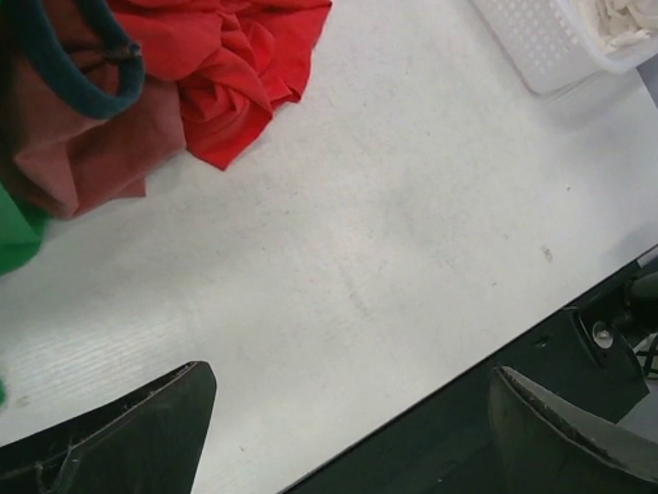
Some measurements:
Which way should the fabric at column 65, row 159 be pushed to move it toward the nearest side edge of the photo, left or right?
left
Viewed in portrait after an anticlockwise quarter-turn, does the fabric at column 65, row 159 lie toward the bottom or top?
bottom
